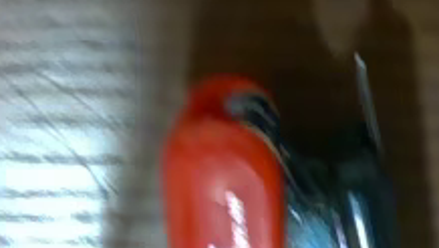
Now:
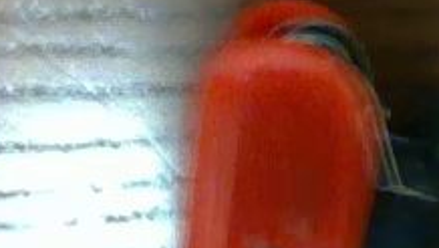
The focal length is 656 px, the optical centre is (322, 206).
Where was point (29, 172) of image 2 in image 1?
[54, 177]
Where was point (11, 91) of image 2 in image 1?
[45, 117]
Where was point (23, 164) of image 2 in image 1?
[50, 170]
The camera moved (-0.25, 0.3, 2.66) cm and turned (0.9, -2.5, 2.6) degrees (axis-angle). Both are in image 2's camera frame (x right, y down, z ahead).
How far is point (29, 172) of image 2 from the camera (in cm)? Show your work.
Match in image 1: (54, 177)
Lens distortion: small
With the camera's turn undone = (54, 177) rotated by (-0.9, 2.5, -2.6) degrees = (86, 199)
Shift in x = 86 - 29 = 57 px
Pixels from centre = 86 - 322 = -236 px
Depth = (focal length × move right - pixels from centre × move ahead) / shift = (656 × (-0.25) - (-236) × 2.66) / 57 = (-164 - (-627.76)) / 57 = 463.76 / 57 = 8.1 cm
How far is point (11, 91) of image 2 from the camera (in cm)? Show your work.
Match in image 1: (45, 117)
Lens distortion: small
With the camera's turn undone = (45, 117) rotated by (-0.9, 2.5, -2.6) degrees = (75, 141)
Shift in x = 75 - 11 = 64 px
Pixels from centre = 75 - 322 = -247 px
Depth = (focal length × move right - pixels from centre × move ahead) / shift = (656 × (-0.25) - (-247) × 2.66) / 64 = (-164 - (-657.02)) / 64 = 493.02 / 64 = 7.7 cm
